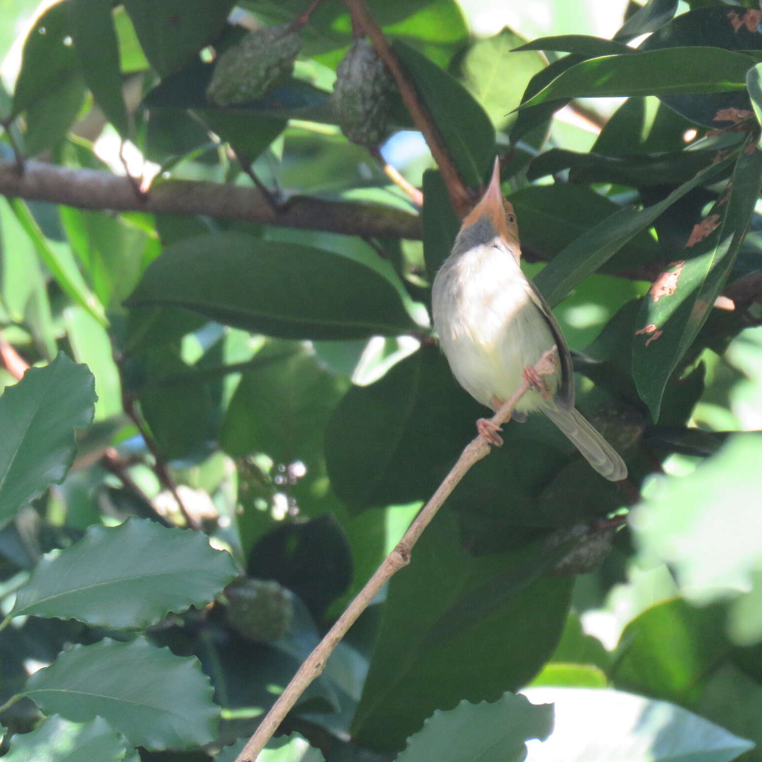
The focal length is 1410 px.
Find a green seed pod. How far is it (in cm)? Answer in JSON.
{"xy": [362, 95], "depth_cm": 37.7}
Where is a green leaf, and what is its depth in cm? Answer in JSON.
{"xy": [274, 288], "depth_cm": 40.0}
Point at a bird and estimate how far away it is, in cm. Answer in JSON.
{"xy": [508, 328], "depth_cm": 42.8}
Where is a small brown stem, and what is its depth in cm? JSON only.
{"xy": [158, 460], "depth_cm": 47.0}
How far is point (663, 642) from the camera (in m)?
0.402
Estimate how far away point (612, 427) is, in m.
0.384
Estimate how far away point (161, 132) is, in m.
0.453
